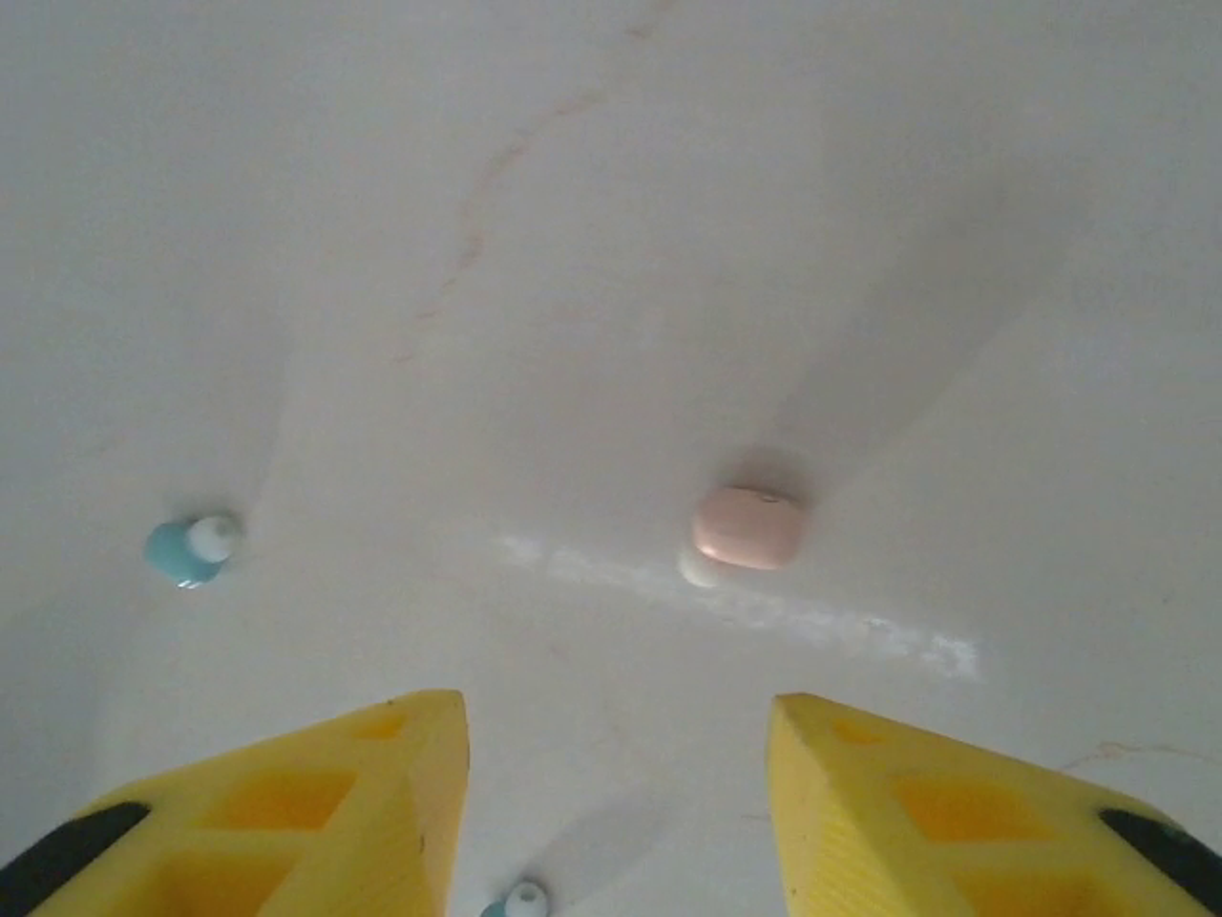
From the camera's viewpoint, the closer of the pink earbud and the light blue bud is the pink earbud.
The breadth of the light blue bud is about 25 mm.
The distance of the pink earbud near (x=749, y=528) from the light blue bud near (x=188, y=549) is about 154 mm.
